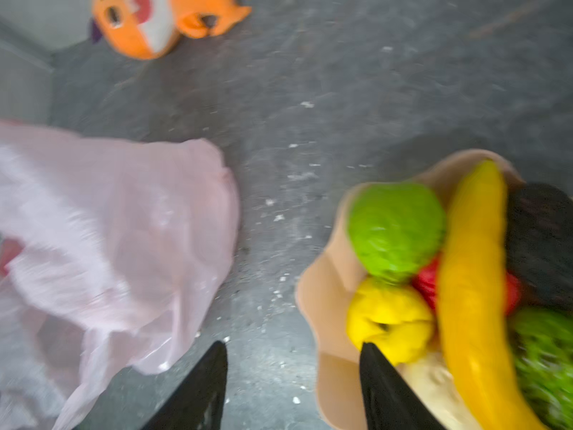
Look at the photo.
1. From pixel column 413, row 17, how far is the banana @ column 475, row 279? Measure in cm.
28.4 centimetres.
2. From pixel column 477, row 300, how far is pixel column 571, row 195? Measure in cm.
16.4 centimetres.
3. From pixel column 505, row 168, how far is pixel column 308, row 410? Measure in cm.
29.6 centimetres.
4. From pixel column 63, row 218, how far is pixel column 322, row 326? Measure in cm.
22.3 centimetres.
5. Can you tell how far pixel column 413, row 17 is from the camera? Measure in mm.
273 millimetres.
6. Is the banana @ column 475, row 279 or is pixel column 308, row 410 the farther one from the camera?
Pixel column 308, row 410.
